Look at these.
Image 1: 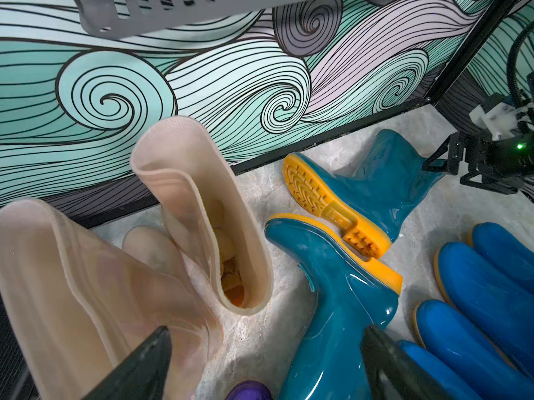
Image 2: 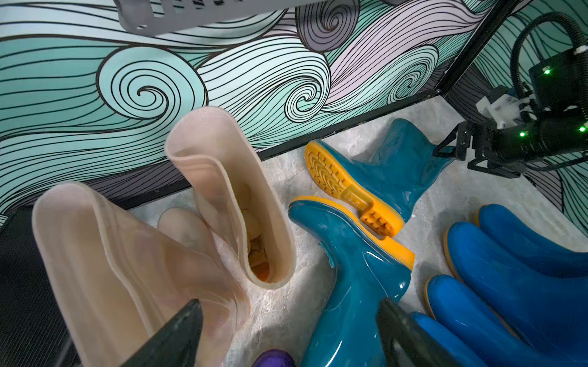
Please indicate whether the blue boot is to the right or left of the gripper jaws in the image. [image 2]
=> Right
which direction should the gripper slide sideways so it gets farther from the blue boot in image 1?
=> Left
